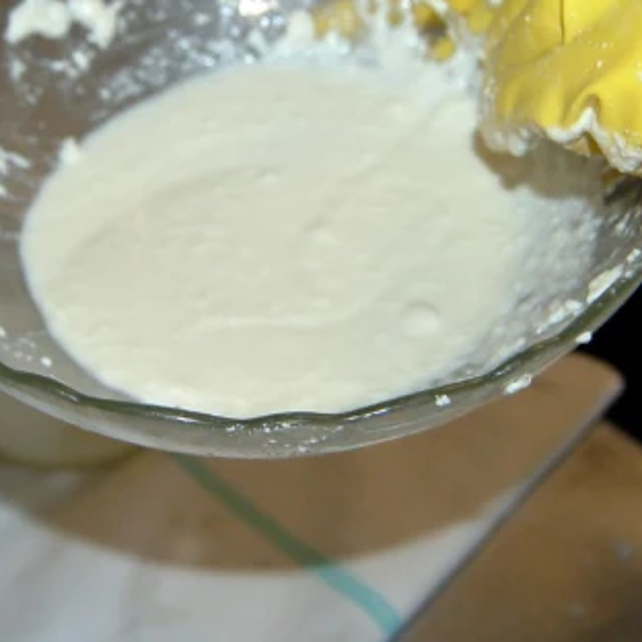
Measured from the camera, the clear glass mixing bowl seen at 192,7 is 23.4 in away.
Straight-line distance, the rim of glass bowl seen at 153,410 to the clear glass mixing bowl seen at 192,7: 8.9 in.
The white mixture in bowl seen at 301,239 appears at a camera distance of 19.4 in.
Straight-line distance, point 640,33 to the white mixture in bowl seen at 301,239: 5.2 in.
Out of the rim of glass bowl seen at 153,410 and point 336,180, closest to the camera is the rim of glass bowl seen at 153,410.
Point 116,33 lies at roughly 23.1 in from the camera.
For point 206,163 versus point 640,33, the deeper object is point 206,163.
